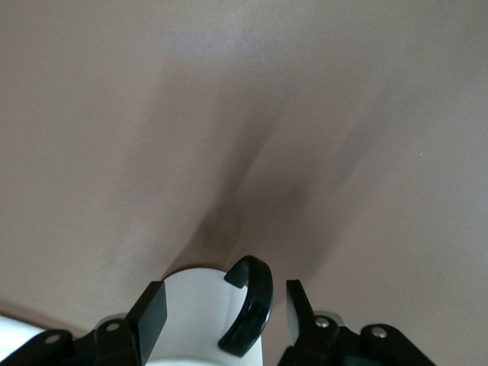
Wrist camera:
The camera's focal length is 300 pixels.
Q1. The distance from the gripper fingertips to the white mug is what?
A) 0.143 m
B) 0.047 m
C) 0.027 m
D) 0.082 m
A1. C) 0.027 m

